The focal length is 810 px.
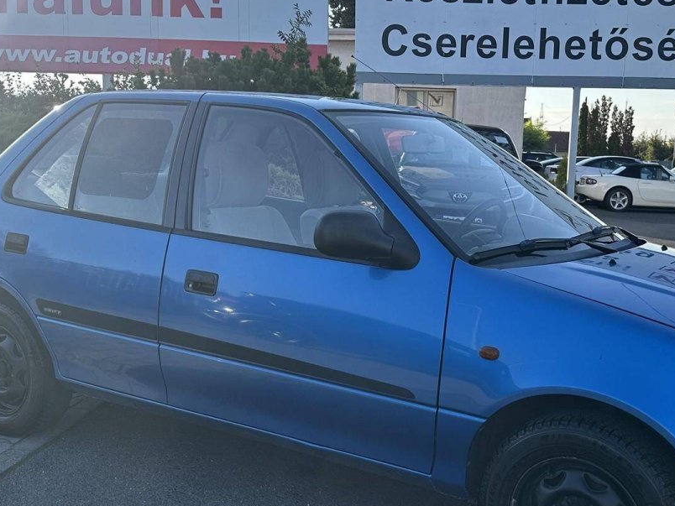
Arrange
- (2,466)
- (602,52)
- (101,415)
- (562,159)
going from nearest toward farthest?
(2,466)
(101,415)
(602,52)
(562,159)

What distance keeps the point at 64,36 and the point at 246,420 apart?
12428 mm

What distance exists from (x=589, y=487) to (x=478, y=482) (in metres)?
0.42

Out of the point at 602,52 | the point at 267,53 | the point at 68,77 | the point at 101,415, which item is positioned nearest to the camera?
the point at 101,415

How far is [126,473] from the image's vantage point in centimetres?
377

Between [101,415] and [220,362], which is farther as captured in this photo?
[101,415]

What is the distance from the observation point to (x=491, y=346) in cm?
257

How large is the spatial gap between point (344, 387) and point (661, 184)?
19.2 meters

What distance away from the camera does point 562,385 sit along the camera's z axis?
2408 mm

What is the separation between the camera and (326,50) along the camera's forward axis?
14.3 meters

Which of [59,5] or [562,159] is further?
[562,159]

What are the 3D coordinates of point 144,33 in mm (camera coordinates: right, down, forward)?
(-3173, -3634, 14000)

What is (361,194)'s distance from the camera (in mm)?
3040

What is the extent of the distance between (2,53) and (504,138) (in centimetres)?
1063

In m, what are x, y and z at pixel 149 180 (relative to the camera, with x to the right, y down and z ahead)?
(-0.80, -0.31, 3.59)

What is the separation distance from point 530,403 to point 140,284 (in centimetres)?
171

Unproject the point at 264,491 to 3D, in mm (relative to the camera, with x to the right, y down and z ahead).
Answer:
(-319, 1046, 3546)

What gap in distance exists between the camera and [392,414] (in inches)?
110

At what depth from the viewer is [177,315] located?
3305mm

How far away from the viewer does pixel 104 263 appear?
11.6 ft

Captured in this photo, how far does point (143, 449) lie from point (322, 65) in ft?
18.6

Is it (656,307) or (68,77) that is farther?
(68,77)

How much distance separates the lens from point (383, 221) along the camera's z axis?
2896mm
